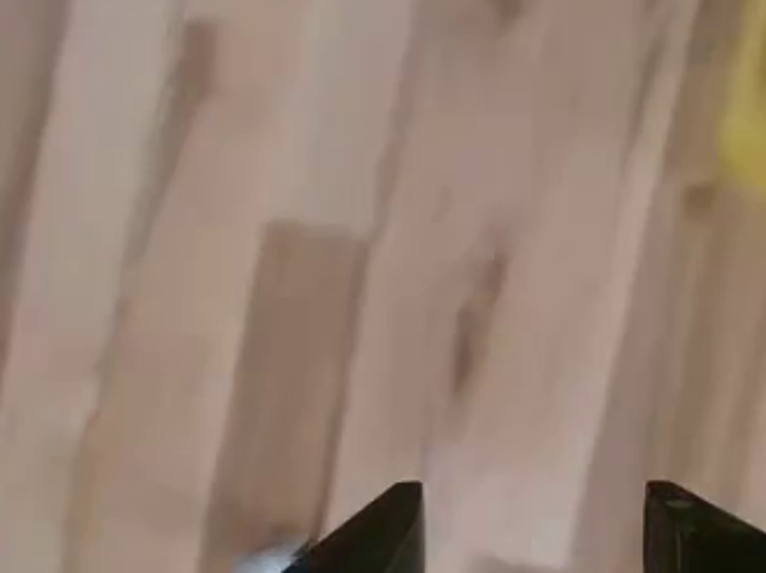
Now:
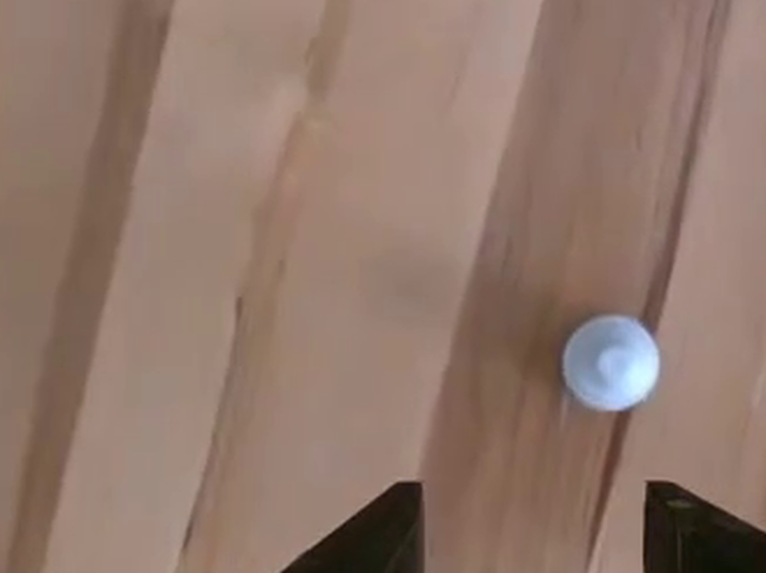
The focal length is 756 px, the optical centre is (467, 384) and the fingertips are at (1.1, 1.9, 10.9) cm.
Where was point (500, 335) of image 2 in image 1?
[231, 534]
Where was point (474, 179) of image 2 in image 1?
[207, 441]
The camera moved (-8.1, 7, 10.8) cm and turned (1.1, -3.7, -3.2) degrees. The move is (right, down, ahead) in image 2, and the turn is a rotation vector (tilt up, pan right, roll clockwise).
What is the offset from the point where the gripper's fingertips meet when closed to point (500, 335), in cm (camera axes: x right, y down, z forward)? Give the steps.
Same point in image 1: (231, 534)
Lens distortion: small
Without the rotation = (231, 534) rotated by (-1.1, 3.7, 3.2) degrees = (275, 534)
Shift in x = 275 - 500 = -225 px
Pixels from centre = 275 - 467 = -192 px
Depth = (focal length * move right - pixels from centre * move ahead) / shift = (756 * (-8.1) - (-192) * 10.8) / (-225) = (-6123.6 - (-2073.6)) / (-225) = -4050 / (-225) = 18.0 cm
Right of the camera = (x - centre x) * depth / focal length = (500 - 467) * 18.0 / 756 = 0.8 cm
Down from the camera = (y - centre y) * depth / focal length = (335 - 384) * 18.0 / 756 = -1.2 cm
Offset = (right, down, depth) - fingertips = (0.8, -1.2, 18.0) - (1.1, 1.9, 10.9) = (-0.3, -3.1, 7.1) cm
Between the fingers? no
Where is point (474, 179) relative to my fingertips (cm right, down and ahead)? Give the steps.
Same point in image 1: (207, 441)
Lens distortion: small
Without the rotation = (207, 441) rotated by (-1.1, 3.7, 3.2) degrees = (257, 441)
Shift in y = 441 - 179 = 262 px
Pixels from centre = 441 - 384 = 57 px
Depth = (focal length * move down - pixels from centre * move ahead) / shift = (756 * 7 - 57 * 10.8) / 262 = (5292 - 615.6) / 262 = 4676.4 / 262 = 17.8 cm
Right of the camera = (x - centre x) * depth / focal length = (474 - 467) * 17.8 / 756 = 0.2 cm
Down from the camera = (y - centre y) * depth / focal length = (179 - 384) * 17.8 / 756 = -4.8 cm
Offset = (right, down, depth) - fingertips = (0.2, -4.8, 17.8) - (1.1, 1.9, 10.9) = (-0.9, -6.7, 6.9) cm
Between the fingers? no
